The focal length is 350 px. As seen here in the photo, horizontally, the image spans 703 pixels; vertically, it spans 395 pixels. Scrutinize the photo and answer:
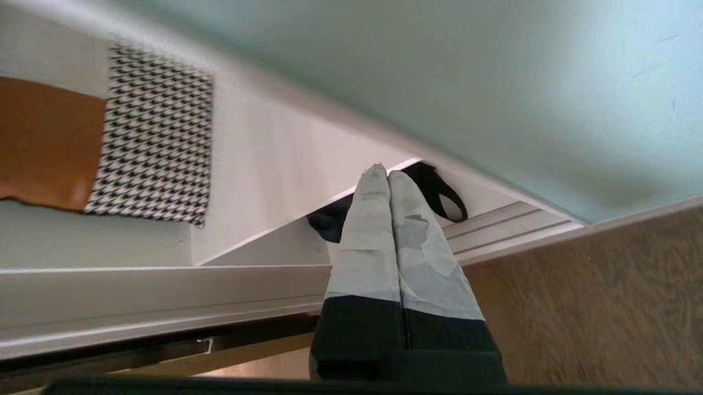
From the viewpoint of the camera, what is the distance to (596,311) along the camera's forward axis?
2.425 feet

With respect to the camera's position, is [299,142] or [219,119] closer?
[299,142]

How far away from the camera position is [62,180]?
576mm

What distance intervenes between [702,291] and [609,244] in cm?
15.9

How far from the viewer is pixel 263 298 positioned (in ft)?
3.044

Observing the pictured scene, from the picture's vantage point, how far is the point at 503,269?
0.870 m

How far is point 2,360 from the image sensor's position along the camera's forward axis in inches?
24.82

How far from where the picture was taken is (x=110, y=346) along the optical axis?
76.4 centimetres

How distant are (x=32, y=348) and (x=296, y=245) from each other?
60.1 cm

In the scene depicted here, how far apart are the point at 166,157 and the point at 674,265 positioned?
102.0 cm

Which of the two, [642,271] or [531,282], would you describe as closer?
[642,271]

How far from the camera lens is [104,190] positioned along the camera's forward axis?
621 millimetres

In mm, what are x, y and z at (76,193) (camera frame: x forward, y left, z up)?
(592, 472, 9)

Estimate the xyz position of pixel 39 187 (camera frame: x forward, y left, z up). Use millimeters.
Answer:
(556, 503, 19)

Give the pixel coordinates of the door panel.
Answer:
(439,71)

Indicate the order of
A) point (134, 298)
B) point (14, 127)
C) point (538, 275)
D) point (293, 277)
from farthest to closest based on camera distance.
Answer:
1. point (293, 277)
2. point (538, 275)
3. point (134, 298)
4. point (14, 127)

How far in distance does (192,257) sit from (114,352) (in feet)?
0.896

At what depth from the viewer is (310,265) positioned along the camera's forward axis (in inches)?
42.01
